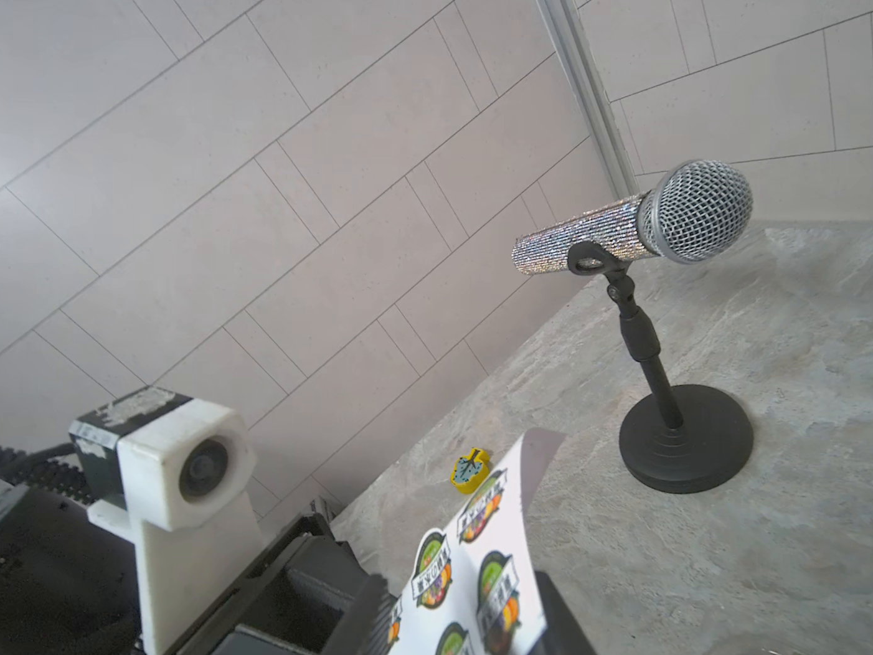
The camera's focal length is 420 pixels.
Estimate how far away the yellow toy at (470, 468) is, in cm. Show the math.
True size ≈ 5.6 cm
Endpoints: (456, 487), (485, 451)
Size in pixels = √((485 - 456)² + (487 - 451)²) = 46 px
Distance = focal length × true size / size in pixels = 420 × 5.6 / 46 = 51.1 cm
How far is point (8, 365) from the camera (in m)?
0.516
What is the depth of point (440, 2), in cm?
57.6
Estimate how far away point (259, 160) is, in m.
0.553
